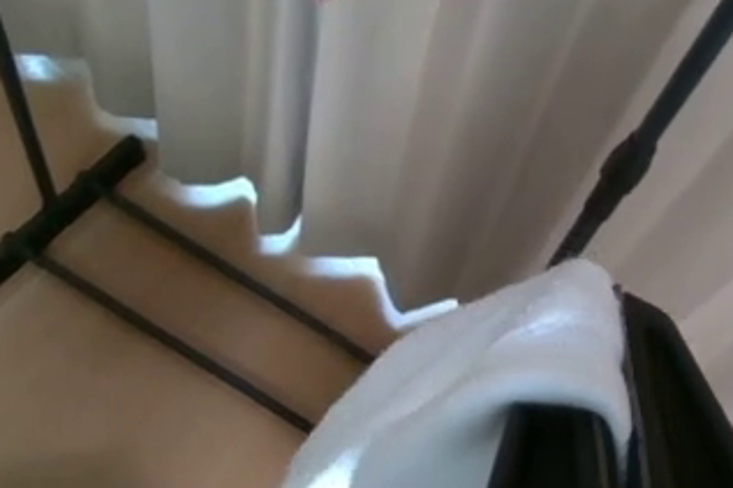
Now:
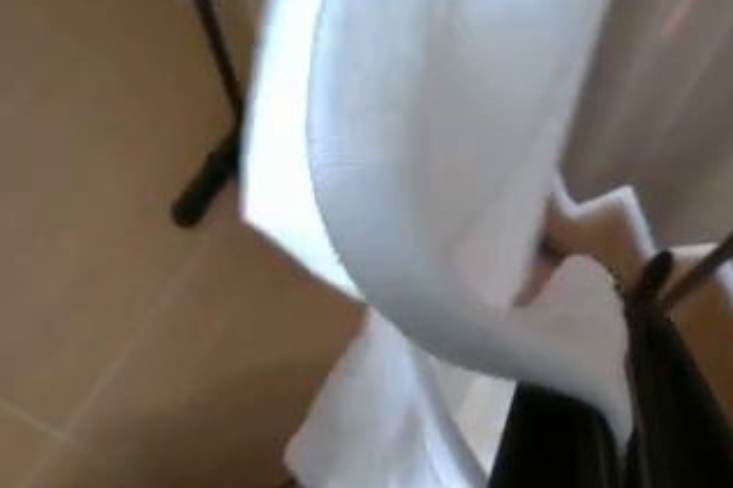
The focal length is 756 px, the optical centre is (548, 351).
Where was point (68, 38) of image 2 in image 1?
out of view
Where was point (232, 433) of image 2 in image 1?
out of view
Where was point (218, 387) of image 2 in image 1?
out of view
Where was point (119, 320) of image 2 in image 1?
out of view
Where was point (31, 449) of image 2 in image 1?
out of view
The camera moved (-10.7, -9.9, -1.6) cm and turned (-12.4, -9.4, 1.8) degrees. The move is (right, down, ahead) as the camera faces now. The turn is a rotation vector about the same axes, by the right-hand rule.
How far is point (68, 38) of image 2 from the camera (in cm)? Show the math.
Same point in image 1: out of view, so can't triangulate
Depth by eye ≈ 133.0 cm
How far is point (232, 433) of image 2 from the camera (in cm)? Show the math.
Same point in image 1: out of view, so can't triangulate
Depth by eye ≈ 123.2 cm
